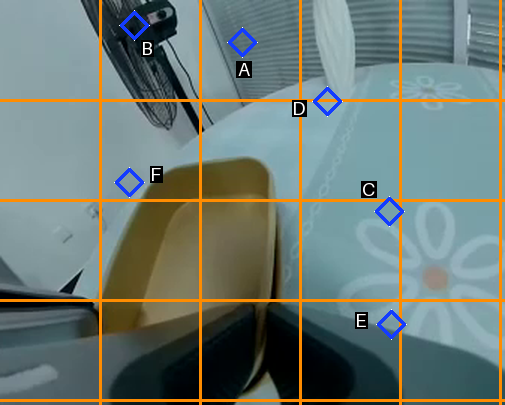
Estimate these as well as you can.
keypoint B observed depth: 0.602 m
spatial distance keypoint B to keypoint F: 0.956 m
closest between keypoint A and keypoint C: keypoint C
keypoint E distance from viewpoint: 0.139 m
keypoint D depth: 0.400 m
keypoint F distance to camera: 1.345 m
